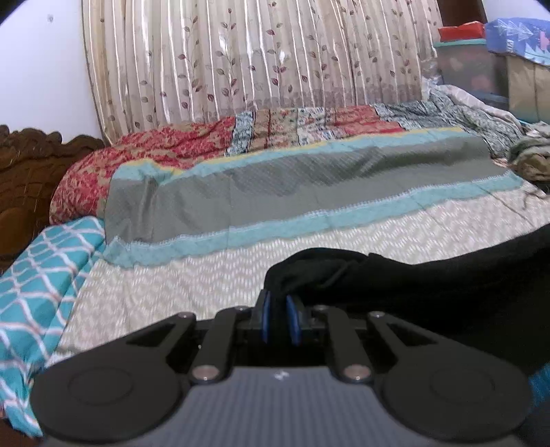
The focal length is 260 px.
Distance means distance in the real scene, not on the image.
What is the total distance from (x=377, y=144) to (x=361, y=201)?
0.238 metres

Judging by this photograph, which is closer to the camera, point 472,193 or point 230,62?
point 472,193

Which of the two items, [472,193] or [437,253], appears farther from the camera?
[472,193]

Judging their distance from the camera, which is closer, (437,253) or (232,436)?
(232,436)

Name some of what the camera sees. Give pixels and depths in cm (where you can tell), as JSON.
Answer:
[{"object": "curtain", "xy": [241, 62], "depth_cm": 106.6}, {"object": "patterned bed cover", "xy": [206, 285], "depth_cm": 40.1}, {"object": "black pants", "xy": [430, 292]}, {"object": "teal pillow", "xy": [38, 285]}, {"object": "red floral quilt", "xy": [155, 155]}]

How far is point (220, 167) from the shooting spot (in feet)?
2.305

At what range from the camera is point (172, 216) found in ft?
2.045

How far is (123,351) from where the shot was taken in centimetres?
6.0

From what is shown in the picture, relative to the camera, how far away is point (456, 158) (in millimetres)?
663

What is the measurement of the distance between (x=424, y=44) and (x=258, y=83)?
1.036 metres

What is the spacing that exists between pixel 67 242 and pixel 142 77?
3.403 feet

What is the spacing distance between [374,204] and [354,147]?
0.737 feet

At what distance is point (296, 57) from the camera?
1088mm

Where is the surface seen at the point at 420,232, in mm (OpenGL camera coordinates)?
(258, 9, -432)

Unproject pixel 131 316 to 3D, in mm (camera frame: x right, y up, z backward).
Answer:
(-246, -129, -353)

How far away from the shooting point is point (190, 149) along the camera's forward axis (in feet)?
2.940

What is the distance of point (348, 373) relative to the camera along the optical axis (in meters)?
0.058

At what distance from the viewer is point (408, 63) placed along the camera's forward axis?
3.603 ft
